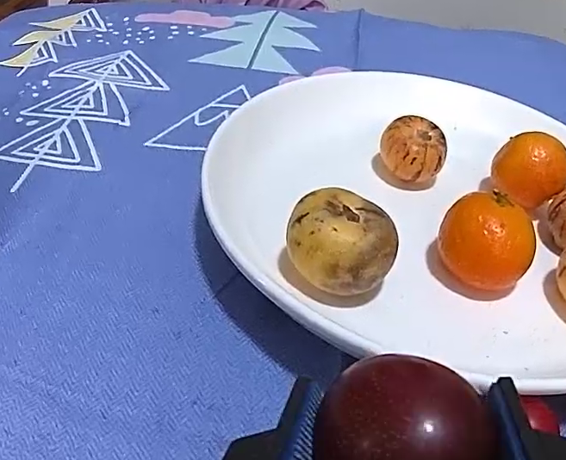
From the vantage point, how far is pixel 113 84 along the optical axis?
0.379m

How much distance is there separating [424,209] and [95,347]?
18.1cm

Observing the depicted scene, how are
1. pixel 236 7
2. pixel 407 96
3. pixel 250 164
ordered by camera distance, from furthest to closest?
pixel 236 7 → pixel 407 96 → pixel 250 164

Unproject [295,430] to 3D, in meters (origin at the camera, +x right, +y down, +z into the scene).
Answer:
(0.001, 0.038, 0.097)

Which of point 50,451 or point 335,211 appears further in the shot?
point 335,211

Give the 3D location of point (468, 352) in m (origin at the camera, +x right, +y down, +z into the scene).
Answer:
(0.075, 0.050, 0.203)

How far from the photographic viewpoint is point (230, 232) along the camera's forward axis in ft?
0.698

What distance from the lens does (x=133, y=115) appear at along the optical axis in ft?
1.144

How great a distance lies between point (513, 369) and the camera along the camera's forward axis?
192 millimetres

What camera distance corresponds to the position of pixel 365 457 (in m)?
0.095

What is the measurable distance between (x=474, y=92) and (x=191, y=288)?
0.785 ft

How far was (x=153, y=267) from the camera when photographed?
243 mm

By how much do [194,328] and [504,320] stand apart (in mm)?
135

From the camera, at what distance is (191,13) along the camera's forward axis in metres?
0.495

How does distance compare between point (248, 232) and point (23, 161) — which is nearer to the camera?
point (248, 232)

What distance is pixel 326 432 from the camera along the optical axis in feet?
0.339

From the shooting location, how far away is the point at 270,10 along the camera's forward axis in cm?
51.9

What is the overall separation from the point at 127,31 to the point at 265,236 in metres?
0.316

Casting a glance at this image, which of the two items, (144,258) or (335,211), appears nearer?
(335,211)

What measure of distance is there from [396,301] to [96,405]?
13.3cm

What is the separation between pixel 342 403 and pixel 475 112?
0.295m

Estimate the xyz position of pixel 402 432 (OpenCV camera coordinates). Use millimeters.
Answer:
(22, 38, 93)

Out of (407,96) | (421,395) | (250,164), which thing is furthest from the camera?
(407,96)
